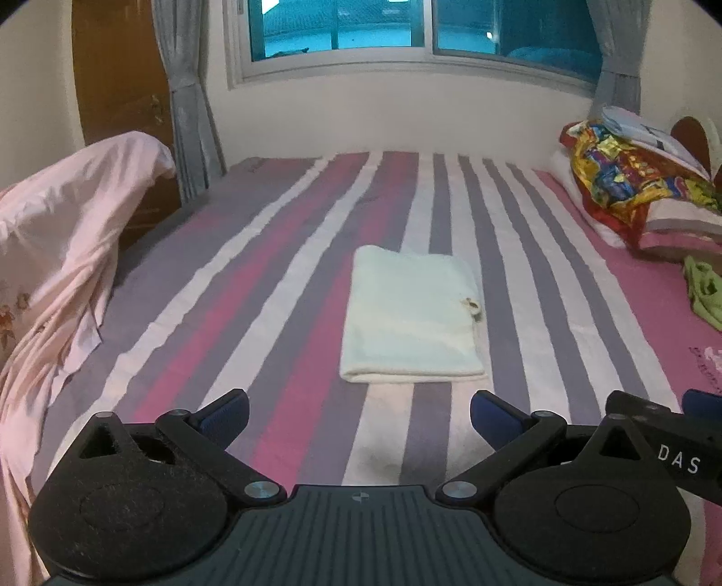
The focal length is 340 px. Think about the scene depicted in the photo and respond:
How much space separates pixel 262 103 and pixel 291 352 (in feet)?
4.19

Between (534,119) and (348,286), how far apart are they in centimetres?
114.1

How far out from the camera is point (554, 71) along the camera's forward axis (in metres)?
0.98

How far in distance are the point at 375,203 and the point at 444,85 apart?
0.70 metres

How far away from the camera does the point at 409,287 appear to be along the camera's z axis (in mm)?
520

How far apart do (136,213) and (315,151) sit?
1.06 metres

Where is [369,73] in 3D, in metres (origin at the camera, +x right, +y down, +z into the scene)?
(0.032, -0.950, 1.103)

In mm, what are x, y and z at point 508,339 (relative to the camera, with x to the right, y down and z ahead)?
(214, 39, 458)

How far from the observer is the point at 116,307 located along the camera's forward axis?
559 millimetres

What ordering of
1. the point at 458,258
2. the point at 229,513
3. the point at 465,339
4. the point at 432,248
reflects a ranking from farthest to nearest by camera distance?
the point at 432,248
the point at 458,258
the point at 465,339
the point at 229,513

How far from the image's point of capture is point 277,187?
1036 mm

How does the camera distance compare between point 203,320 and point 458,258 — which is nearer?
point 203,320

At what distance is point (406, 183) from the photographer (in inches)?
39.51

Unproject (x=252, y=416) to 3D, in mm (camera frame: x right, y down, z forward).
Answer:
(-130, 124, 378)

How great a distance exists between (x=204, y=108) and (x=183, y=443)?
160.0 cm

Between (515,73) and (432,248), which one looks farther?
(515,73)

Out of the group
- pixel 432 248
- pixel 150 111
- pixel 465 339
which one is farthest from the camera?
pixel 150 111

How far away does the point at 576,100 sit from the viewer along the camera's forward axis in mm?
965

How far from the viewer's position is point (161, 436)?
0.08m

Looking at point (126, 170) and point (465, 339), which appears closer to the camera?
point (465, 339)

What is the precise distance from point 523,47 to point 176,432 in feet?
5.38

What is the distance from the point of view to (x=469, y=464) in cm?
31.8

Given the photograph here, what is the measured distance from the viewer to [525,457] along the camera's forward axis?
0.232 feet
